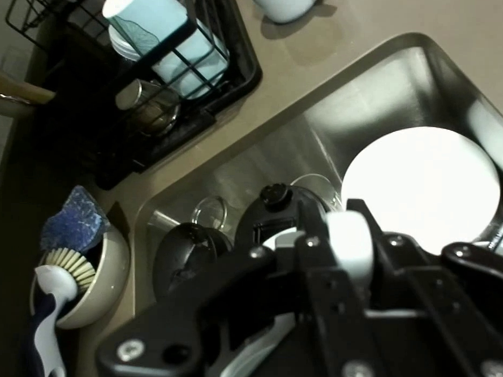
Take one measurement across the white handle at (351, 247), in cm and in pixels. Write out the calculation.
Real size ≈ 2.9 cm
Edges: (345, 210), (358, 286)
Apparent size = √((358 − 345)² + (286 − 210)²) = 77 px
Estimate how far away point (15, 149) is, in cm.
56.8
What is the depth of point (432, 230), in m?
0.415
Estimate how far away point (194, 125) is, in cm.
50.4
